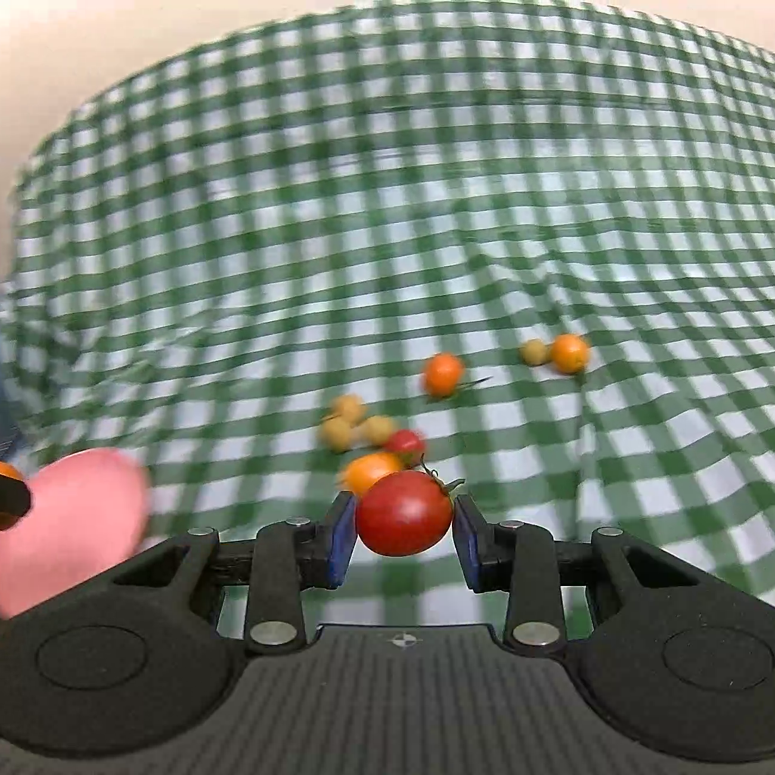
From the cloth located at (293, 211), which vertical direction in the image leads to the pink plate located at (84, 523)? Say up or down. down
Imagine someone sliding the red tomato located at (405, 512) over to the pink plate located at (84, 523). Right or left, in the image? left
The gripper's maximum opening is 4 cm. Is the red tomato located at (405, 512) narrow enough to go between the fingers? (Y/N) Y
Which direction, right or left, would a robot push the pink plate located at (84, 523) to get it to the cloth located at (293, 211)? right
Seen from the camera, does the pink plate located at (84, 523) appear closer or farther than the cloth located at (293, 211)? closer
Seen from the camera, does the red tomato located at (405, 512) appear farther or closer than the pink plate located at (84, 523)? closer
